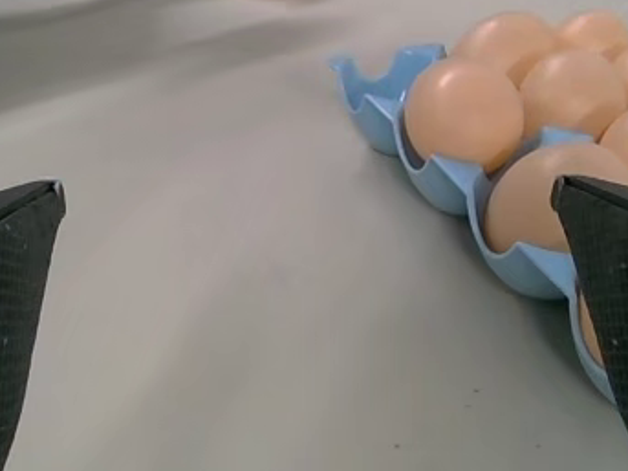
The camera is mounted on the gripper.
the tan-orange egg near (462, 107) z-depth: 25 centimeters
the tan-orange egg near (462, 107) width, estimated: 4 centimeters
